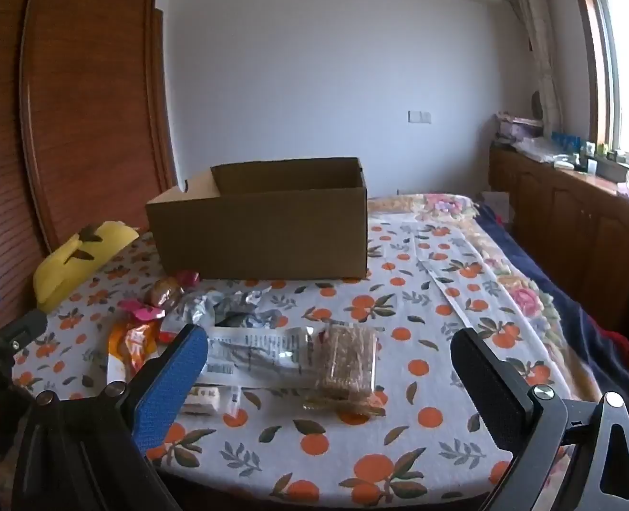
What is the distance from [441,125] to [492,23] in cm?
102.8

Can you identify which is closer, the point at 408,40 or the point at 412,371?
the point at 412,371

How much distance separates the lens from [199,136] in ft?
6.853

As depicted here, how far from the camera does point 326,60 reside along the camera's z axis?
1747 mm

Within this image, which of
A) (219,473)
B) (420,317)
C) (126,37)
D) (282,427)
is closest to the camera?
(219,473)

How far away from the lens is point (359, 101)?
187.2 cm

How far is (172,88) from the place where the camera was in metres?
1.903

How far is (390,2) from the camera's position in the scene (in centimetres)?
146.5

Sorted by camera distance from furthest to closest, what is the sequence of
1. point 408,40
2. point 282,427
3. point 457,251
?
point 408,40 > point 457,251 > point 282,427

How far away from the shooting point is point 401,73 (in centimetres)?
173.3

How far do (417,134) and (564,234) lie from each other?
4.141 ft

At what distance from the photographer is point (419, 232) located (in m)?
0.504

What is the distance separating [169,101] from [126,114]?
1.318 metres

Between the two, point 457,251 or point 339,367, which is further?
point 457,251

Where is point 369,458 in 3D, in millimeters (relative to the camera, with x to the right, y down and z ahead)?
(37, 147, 172)

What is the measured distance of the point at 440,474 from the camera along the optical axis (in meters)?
0.149

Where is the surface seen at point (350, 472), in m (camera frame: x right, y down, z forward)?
(0.023, 0.152, 0.163)

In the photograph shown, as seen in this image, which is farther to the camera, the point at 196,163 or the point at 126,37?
the point at 196,163

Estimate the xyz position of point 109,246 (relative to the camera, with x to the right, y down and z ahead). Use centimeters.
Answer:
(-54.6, -1.8, 64.4)

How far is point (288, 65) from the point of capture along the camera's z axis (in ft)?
5.850

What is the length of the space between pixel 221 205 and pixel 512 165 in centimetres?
199.3

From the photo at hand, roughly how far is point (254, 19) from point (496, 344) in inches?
93.18

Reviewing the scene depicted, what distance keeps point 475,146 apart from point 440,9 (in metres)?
1.121
